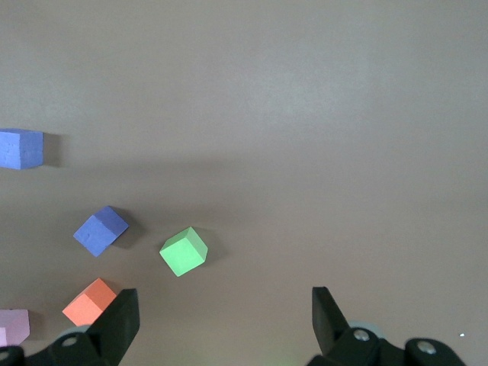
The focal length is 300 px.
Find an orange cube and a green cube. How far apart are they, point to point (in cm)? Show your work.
Orange cube: pixel (90, 301), depth ≈ 54.8 cm
Green cube: pixel (183, 250), depth ≈ 53.2 cm
Gap in the image plane ≈ 20.5 cm
Depth gap = 54.8 − 53.2 = 1.6 cm
Distance = √(gap in the image plane² + depth gap²) = √(20.5² + 1.6²) = 20.6 cm
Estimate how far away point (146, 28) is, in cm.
51.2
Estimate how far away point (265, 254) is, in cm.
60.0
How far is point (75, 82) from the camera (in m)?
0.53
